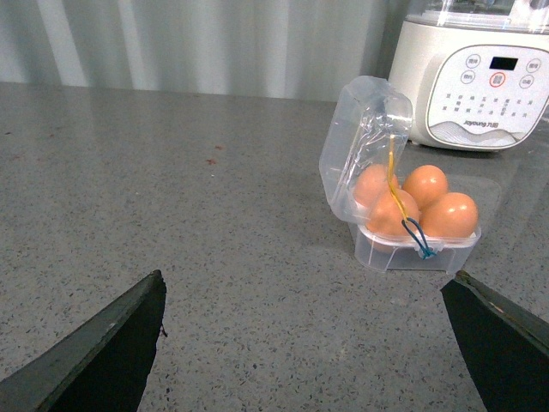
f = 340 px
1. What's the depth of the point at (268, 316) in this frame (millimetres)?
It's roughly 235 mm from the lens.
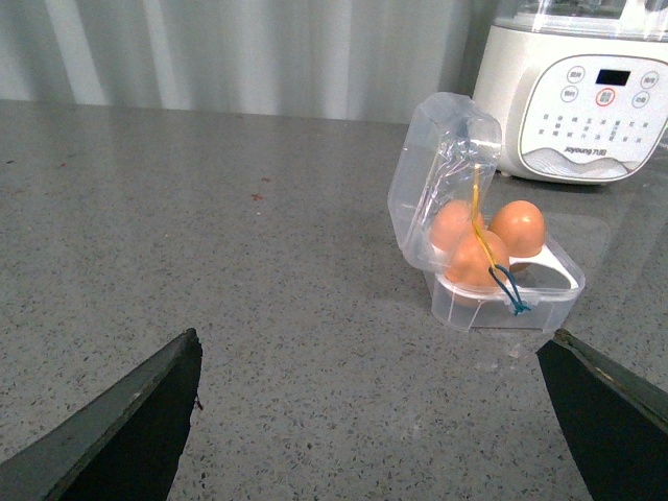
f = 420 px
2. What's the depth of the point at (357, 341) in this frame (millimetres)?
It's roughly 265 mm from the lens.
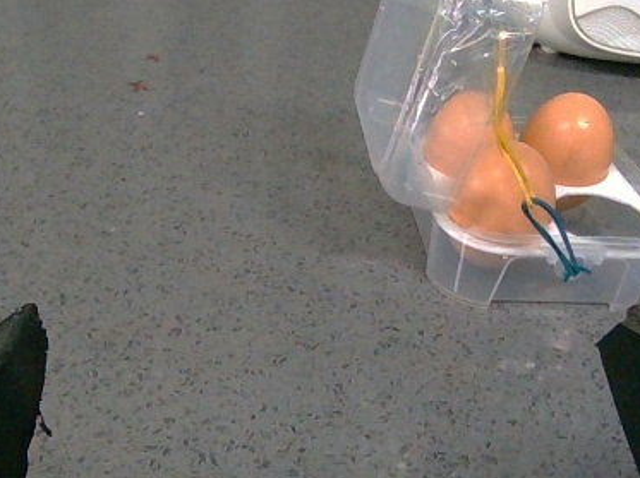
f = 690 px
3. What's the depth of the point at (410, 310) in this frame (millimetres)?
It's roughly 282 mm from the lens.
